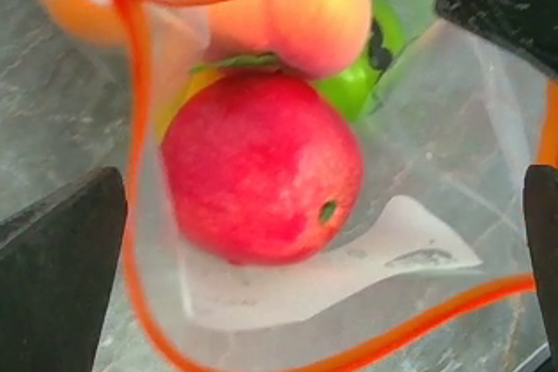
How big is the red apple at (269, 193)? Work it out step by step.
True size ~ 7.7 cm
Edges: (241, 71), (286, 262)
Size in pixels = sqrt((286 - 241)**2 + (262 - 71)**2) = 196 px
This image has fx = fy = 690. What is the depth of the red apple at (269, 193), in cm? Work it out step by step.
Depth = focal length * true size / size in pixels = 690 * 7.7 / 196 = 27.1 cm
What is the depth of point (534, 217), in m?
0.14
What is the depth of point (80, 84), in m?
0.36
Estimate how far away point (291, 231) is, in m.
0.26
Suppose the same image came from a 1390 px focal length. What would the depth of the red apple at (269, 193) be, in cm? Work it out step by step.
Depth = focal length * true size / size in pixels = 1390 * 7.7 / 196 = 54.6 cm
